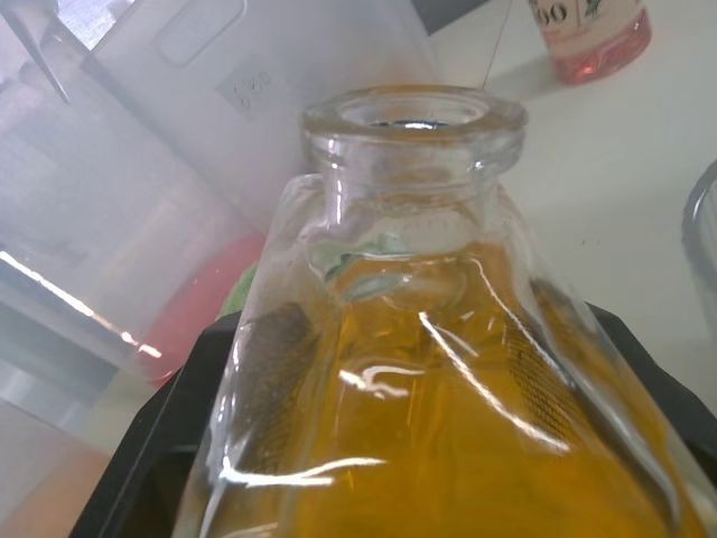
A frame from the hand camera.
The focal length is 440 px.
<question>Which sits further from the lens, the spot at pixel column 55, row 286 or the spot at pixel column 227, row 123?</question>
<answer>The spot at pixel column 227, row 123</answer>
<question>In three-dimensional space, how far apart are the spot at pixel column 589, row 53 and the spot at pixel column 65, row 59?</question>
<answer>32.4 cm</answer>
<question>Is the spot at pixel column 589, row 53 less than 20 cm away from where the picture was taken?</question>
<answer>No</answer>
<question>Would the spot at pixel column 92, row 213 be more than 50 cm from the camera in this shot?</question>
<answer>No</answer>
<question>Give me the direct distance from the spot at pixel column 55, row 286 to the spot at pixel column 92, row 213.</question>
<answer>5.1 cm</answer>
